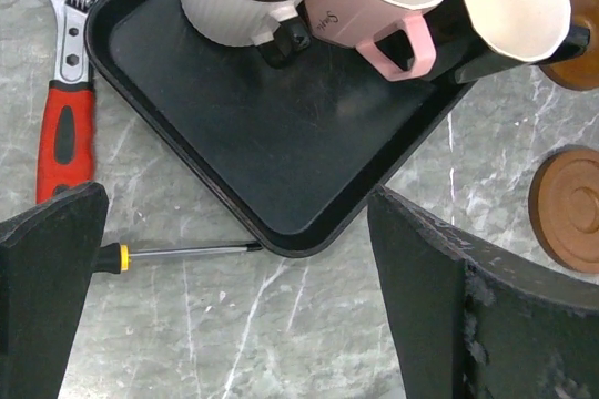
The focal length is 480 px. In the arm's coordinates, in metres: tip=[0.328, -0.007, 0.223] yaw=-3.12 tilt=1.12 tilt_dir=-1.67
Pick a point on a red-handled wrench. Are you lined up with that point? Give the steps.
Red-handled wrench: pixel (62, 122)
Spot straight below the gripper: (177, 219)
Error right in the image ≈ -0.083 m
Error up in the image ≈ 0.063 m
Image right, in the arm's axes = (cos(yaw), sin(yaw)) = (cos(-3.12), sin(-3.12)) = (-1.000, -0.022)
Image up, in the arm's axes = (-sin(yaw), cos(yaw)) = (0.022, -1.000)
Move = error right × image right + error up × image up = -0.083 × (-1.000, -0.022) + 0.063 × (0.022, -1.000) = (0.084, -0.061) m
Target = tip + move = (0.328, -0.007) + (0.084, -0.061) = (0.412, -0.068) m
Length of the move = √(0.084² + (-0.061)²) = 0.104 m
Lined up (within 0.02 m)? 0.104 ≥ 0.02, so no
